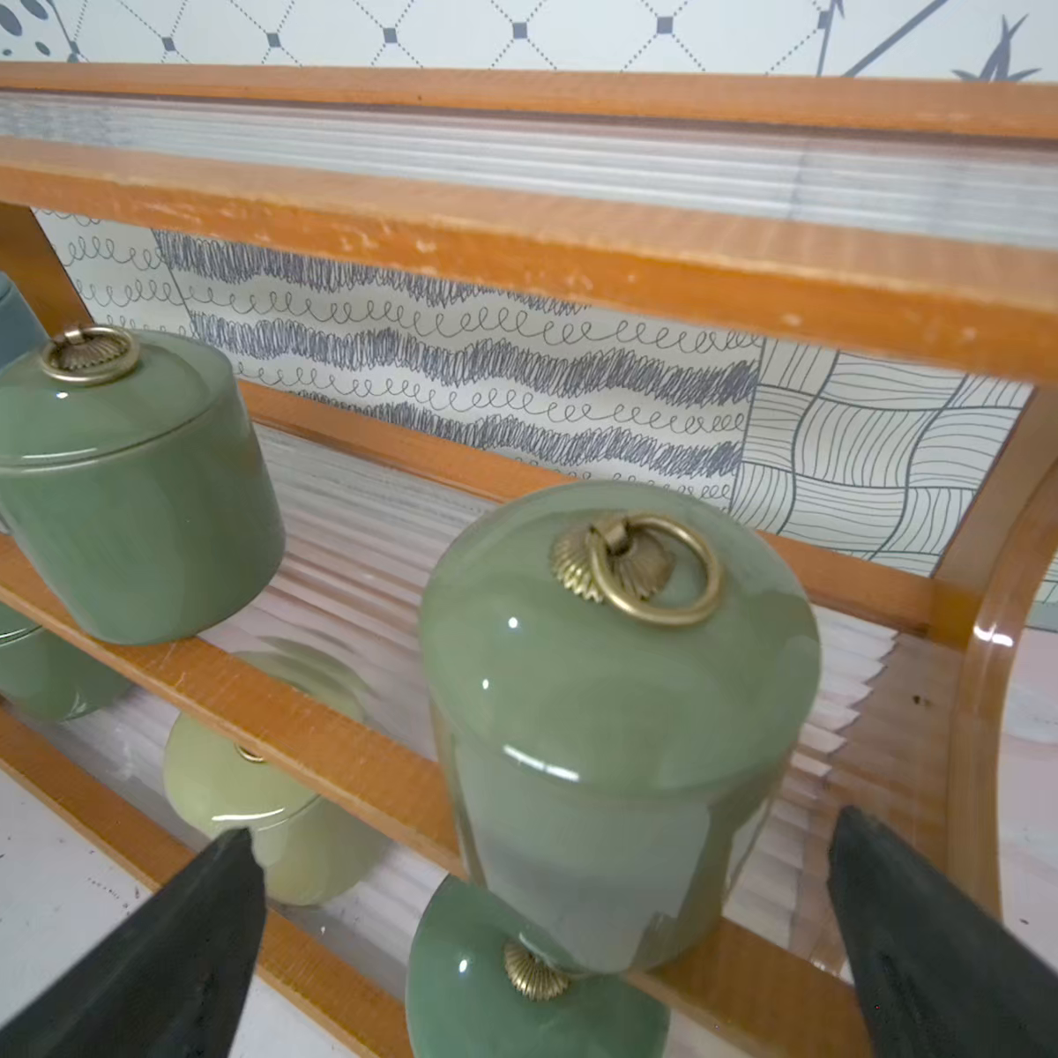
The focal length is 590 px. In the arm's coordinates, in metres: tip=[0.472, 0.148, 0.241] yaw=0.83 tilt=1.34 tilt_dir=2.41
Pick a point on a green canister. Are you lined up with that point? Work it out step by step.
Green canister: at (41, 674)
Spot straight below the gripper: (545, 855)
Error right in the image ≈ -0.277 m
Error up in the image ≈ 0.152 m
Image right, in the arm's axes = (cos(yaw), sin(yaw)) = (cos(0.83), sin(0.83)) = (0.675, 0.738)
Image up, in the arm's axes = (-sin(yaw), cos(yaw)) = (-0.738, 0.675)
Move = error right × image right + error up × image up = -0.277 × (0.675, 0.738) + 0.152 × (-0.738, 0.675) = (-0.299, -0.102) m
Goal = tip + move = (0.472, 0.148) + (-0.299, -0.102) = (0.173, 0.046) m
Distance to move = √((-0.299)² + (-0.102)²) = 0.316 m
Lined up (within 0.02 m)? 0.316 ≥ 0.02, so no
